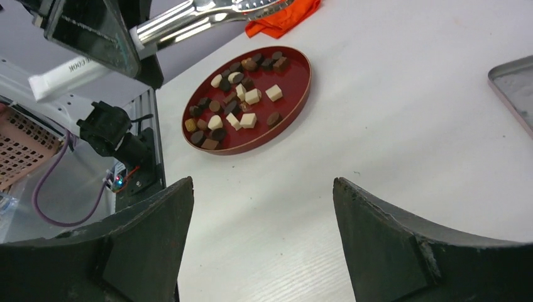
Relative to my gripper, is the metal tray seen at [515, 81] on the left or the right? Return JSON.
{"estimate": "right"}
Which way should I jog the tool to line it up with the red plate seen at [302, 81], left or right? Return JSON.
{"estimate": "right"}
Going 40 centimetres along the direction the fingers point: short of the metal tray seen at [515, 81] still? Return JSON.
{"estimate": false}
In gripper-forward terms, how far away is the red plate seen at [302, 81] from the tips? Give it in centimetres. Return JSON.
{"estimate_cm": 37}
